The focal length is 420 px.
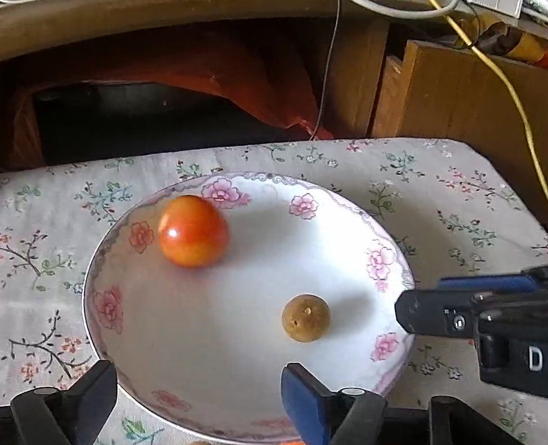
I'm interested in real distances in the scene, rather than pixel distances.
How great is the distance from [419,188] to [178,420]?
278mm

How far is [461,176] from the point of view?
1.215 feet

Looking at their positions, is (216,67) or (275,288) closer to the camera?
(275,288)

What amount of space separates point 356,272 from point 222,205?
10.0 cm

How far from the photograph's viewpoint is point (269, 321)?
0.239 m

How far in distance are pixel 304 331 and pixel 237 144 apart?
0.256 meters

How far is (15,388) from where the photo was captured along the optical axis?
0.615ft

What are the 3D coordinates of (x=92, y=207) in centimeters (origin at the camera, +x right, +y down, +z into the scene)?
(-13.9, -1.4, 30.7)

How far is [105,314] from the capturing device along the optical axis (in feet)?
0.670

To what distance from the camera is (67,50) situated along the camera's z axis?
39.3 cm

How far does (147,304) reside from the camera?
0.757ft

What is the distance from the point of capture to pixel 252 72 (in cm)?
45.0

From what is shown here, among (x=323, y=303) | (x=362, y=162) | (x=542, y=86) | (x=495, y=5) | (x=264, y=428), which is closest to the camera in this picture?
(x=264, y=428)

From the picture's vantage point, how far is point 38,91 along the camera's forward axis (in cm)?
35.1

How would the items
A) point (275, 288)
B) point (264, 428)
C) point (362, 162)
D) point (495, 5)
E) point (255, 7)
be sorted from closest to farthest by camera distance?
point (264, 428)
point (275, 288)
point (255, 7)
point (362, 162)
point (495, 5)

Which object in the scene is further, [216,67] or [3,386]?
[216,67]

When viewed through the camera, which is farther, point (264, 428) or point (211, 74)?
point (211, 74)

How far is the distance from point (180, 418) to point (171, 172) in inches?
8.84

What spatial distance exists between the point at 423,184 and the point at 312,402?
0.289 meters

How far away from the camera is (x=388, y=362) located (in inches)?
7.87

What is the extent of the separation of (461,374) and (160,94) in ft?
1.215

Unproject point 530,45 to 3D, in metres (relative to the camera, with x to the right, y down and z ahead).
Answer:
(0.279, -0.193, 0.362)

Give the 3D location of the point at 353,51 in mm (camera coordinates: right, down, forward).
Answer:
(99, -200, 465)
